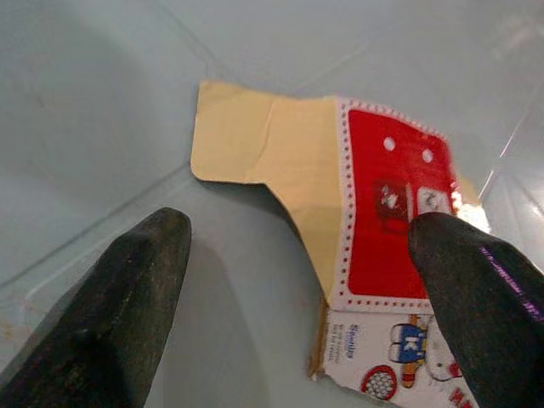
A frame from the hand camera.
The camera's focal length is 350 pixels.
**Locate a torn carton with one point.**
(357, 220)

